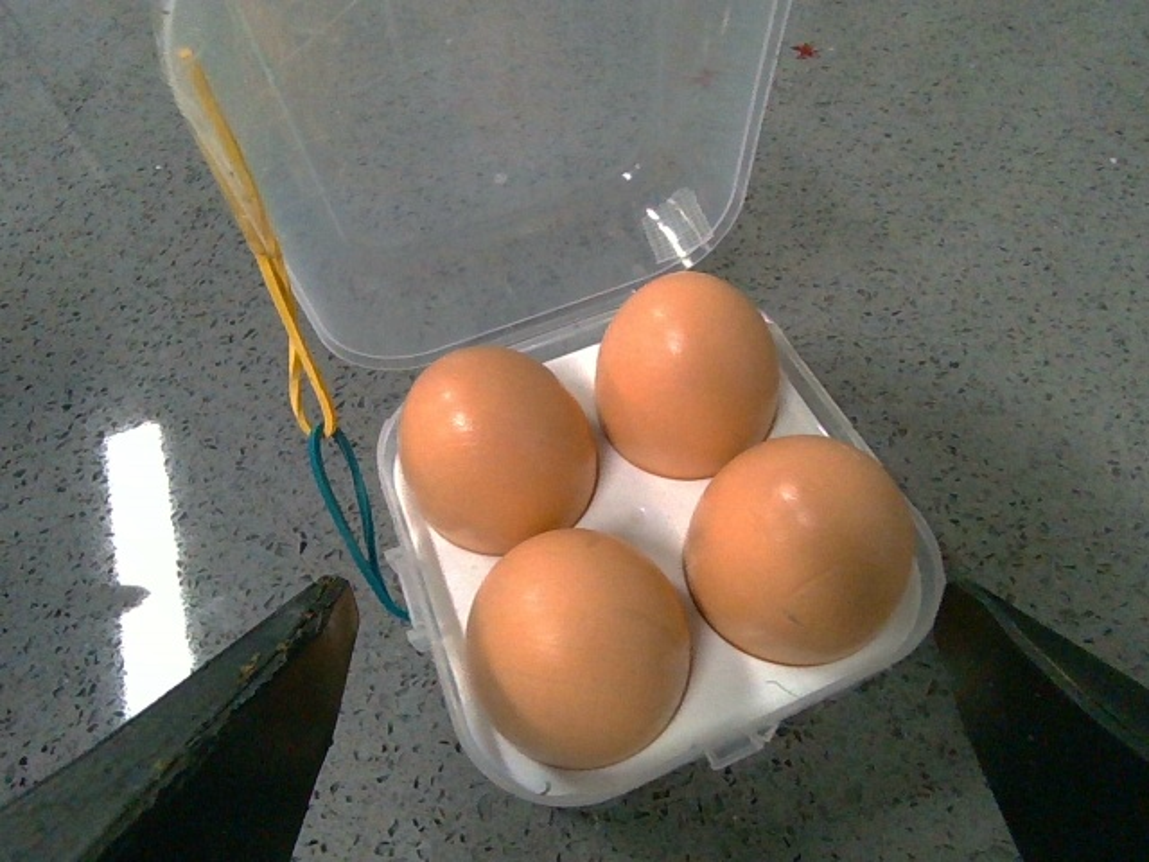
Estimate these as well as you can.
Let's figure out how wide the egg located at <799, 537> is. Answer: 3.9 centimetres
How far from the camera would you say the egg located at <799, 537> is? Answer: 12.2 centimetres
